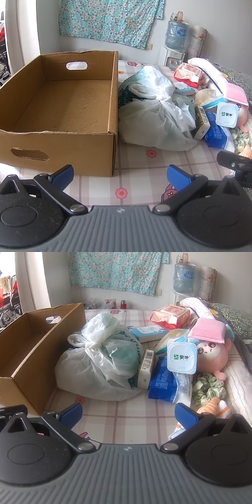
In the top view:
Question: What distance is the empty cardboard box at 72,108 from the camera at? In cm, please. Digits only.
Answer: 39

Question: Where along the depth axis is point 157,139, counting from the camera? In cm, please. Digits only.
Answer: 30

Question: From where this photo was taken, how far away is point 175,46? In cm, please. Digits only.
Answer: 168

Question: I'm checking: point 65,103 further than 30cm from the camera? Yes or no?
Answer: Yes.

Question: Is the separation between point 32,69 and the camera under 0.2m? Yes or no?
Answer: No.

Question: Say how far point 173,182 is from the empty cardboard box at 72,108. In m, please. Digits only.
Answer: 0.34

